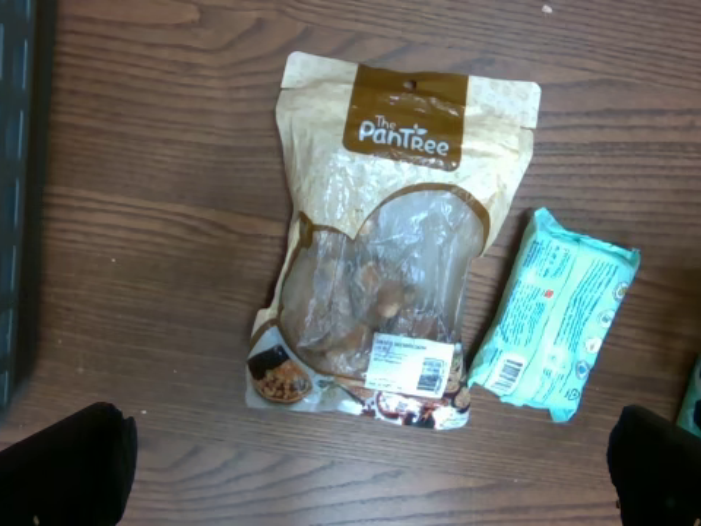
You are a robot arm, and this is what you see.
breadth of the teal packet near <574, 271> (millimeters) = 71
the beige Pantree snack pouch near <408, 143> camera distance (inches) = 11.0
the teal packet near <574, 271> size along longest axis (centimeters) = 11.6
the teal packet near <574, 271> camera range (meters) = 0.292
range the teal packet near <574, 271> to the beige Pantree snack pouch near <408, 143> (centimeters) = 12.9
